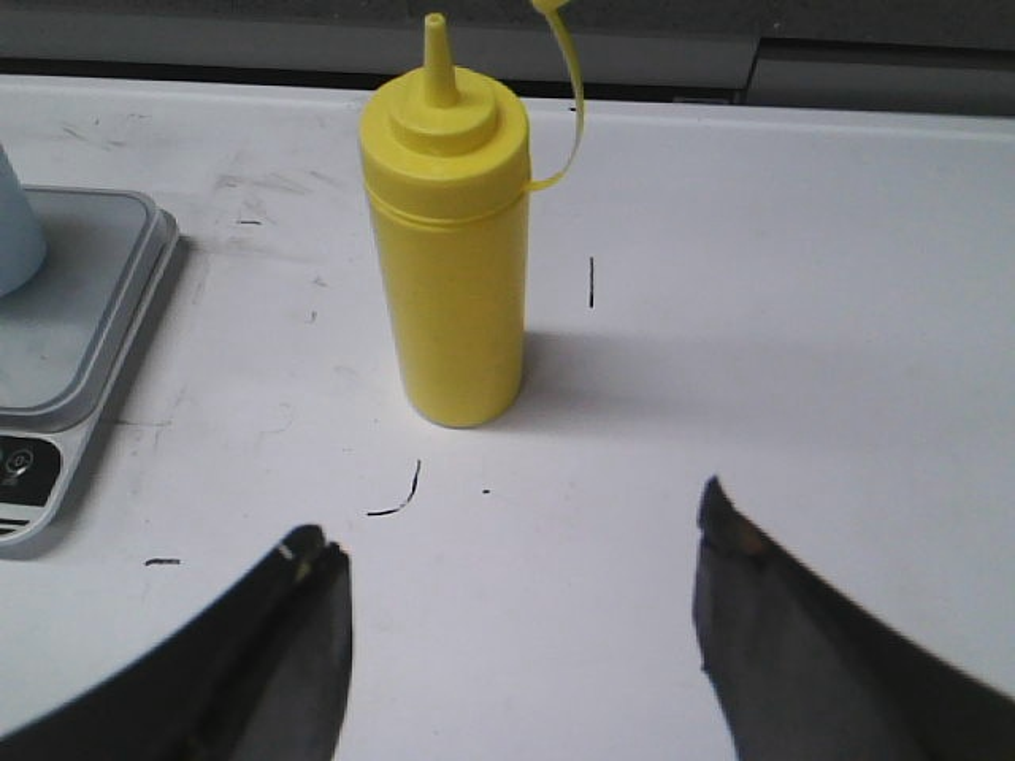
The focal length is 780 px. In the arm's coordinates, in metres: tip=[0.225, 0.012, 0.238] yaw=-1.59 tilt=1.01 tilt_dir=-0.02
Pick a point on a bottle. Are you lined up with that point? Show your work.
Bottle: at (449, 183)
Going straight down, the gripper lands: below the image
Offset right in the image ≈ -0.021 m
Offset up in the image ≈ 0.161 m
Image right, in the arm's axes = (cos(yaw), sin(yaw)) = (cos(-1.59), sin(-1.59)) = (-0.019, -1.000)
Image up, in the arm's axes = (-sin(yaw), cos(yaw)) = (1.000, -0.019)
Move = offset right × image right + offset up × image up = -0.021 × (-0.019, -1.000) + 0.161 × (1.000, -0.019) = (0.161, 0.018) m
New position = tip + move = (0.225, 0.012) + (0.161, 0.018) = (0.386, 0.030) m
Distance to move = √(0.161² + 0.018²) = 0.162 m
Lined up (within 0.02 m)? 0.162 ≥ 0.02, so no
